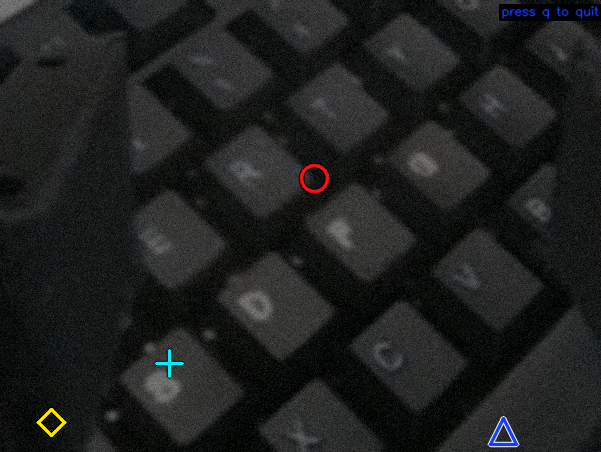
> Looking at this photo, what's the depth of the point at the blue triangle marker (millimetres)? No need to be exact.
145
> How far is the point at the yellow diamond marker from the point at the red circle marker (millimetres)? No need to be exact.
83
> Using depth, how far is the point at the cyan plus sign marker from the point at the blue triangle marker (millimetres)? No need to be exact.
50
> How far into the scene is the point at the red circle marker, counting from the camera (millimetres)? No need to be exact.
160
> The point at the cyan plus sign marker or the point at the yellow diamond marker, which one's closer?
point at the yellow diamond marker
